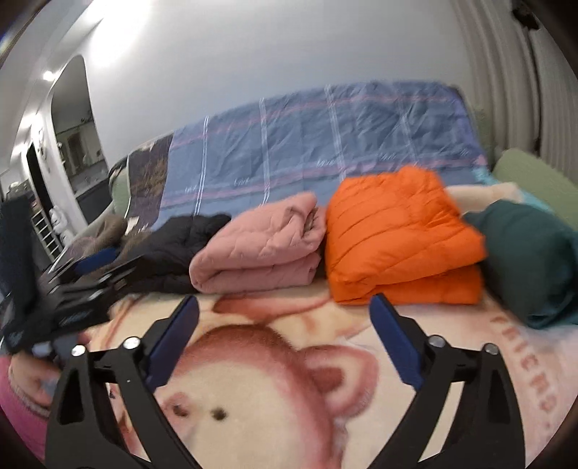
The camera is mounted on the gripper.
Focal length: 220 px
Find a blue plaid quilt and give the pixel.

324,144

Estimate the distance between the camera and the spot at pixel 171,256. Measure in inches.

14.8 inches

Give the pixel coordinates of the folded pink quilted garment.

260,249

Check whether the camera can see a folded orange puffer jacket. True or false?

true

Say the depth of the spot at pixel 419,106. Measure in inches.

29.1 inches

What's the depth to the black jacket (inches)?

15.5 inches

